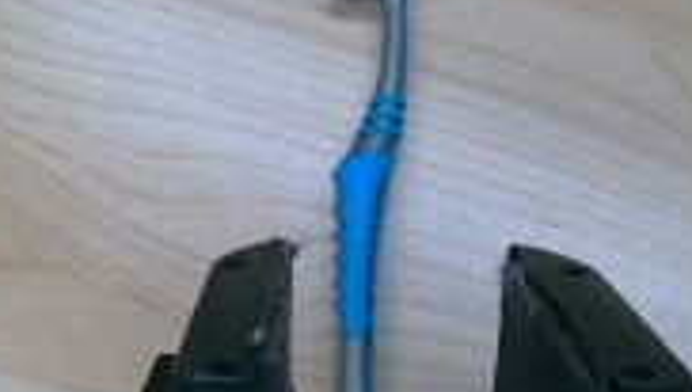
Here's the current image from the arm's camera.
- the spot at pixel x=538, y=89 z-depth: 7.2 in.
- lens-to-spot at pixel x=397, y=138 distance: 6.7 in.
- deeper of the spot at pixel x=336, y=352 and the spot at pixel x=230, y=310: The spot at pixel x=336, y=352.
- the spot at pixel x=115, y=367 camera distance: 6.4 in.
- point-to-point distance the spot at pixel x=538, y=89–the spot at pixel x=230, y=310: 4.6 in.
